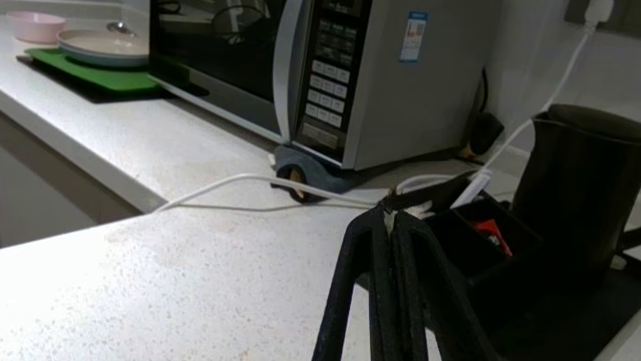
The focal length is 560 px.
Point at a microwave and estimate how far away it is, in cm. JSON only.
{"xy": [317, 45], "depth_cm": 73.3}
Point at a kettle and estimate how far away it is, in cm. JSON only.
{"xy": [593, 154], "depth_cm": 57.4}
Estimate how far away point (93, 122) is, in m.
0.85
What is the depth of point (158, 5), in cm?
92.2
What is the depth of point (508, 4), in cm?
90.7
